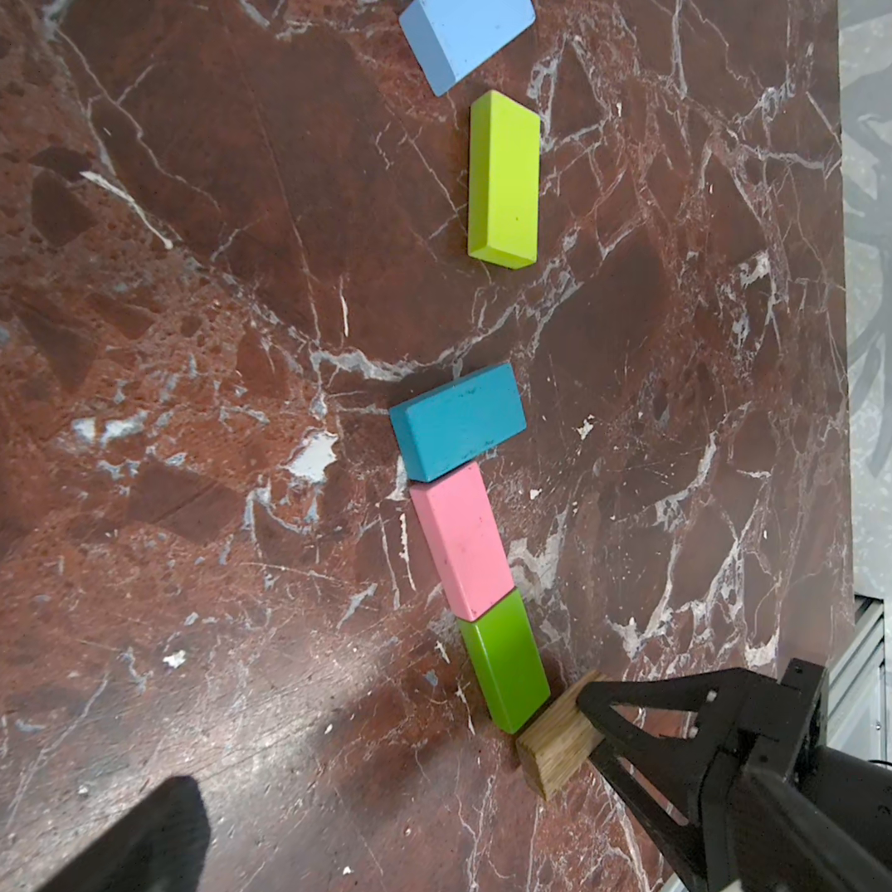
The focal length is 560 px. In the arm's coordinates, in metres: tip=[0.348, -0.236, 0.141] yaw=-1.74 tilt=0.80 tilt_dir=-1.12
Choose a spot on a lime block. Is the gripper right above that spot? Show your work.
Lime block: at (504, 178)
Where the gripper would land: (232, 631)
Offset right in the picture ~ 0.110 m
Offset up in the picture ~ 0.169 m
Picture right, in the arm's axes = (cos(yaw), sin(yaw)) = (cos(-1.74), sin(-1.74)) = (-0.168, -0.986)
Picture up, in the arm's axes = (-sin(yaw), cos(yaw)) = (0.986, -0.168)
Move = offset right * picture right + offset up * picture up = 0.110 * (-0.168, -0.986) + 0.169 * (0.986, -0.168) = (0.148, -0.137) m
Target = tip + move = (0.348, -0.236) + (0.148, -0.137) = (0.496, -0.373) m
Length of the move = sqrt(0.148**2 + (-0.137)**2) = 0.202 m
Lined up (within 0.02 m)? 0.202 >= 0.02, so no
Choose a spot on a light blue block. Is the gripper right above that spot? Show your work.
Light blue block: at (465, 36)
Where the gripper would land: (232, 631)
Offset right in the picture ~ 0.086 m
Offset up in the picture ~ 0.214 m
Picture right, in the arm's axes = (cos(yaw), sin(yaw)) = (cos(-1.74), sin(-1.74)) = (-0.168, -0.986)
Picture up, in the arm's axes = (-sin(yaw), cos(yaw)) = (0.986, -0.168)
Move = offset right * picture right + offset up * picture up = 0.086 * (-0.168, -0.986) + 0.214 * (0.986, -0.168) = (0.197, -0.121) m
Target = tip + move = (0.348, -0.236) + (0.197, -0.121) = (0.545, -0.357) m
Length of the move = sqrt(0.197**2 + (-0.121)**2) = 0.231 m
Lined up (within 0.02 m)? 0.231 >= 0.02, so no
